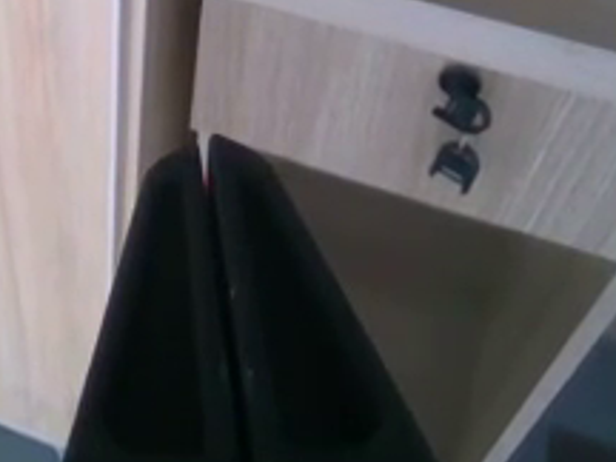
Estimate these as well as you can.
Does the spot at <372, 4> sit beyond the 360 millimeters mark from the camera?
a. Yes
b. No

a

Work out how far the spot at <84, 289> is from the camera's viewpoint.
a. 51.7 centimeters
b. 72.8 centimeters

b

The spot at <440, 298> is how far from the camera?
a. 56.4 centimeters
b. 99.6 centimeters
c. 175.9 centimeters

b

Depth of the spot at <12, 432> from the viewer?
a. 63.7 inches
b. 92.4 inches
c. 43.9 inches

c

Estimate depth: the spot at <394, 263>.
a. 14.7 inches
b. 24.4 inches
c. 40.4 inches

c

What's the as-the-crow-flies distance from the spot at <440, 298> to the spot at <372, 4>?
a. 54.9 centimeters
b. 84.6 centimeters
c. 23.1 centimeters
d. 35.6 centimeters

a

